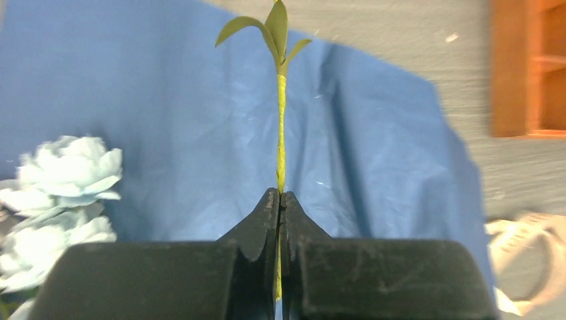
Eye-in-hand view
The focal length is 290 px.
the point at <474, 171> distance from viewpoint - 358 mm.
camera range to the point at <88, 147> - 196 mm.
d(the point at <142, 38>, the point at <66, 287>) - 273 mm.
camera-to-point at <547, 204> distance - 395 mm.
